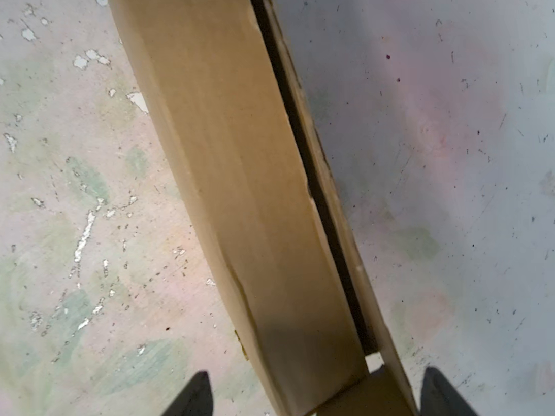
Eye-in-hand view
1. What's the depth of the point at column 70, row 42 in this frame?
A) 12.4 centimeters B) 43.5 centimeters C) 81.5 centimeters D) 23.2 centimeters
D
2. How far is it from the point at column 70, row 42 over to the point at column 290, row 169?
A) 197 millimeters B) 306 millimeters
A
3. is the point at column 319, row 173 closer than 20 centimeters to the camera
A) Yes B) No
A
